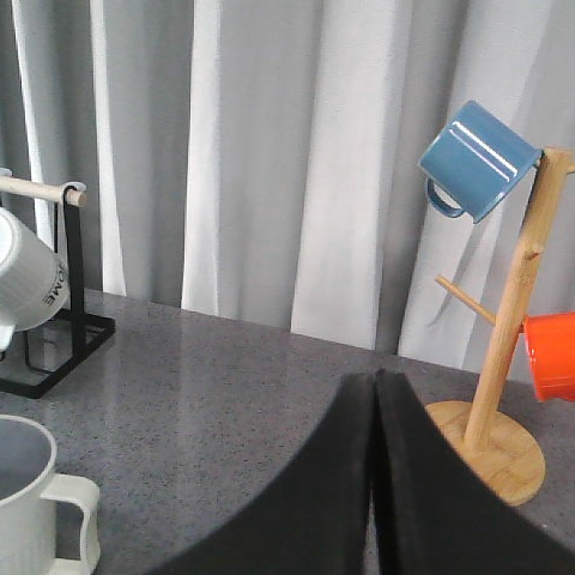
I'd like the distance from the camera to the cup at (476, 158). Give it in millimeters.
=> 430 mm
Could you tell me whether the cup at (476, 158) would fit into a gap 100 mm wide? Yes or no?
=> yes
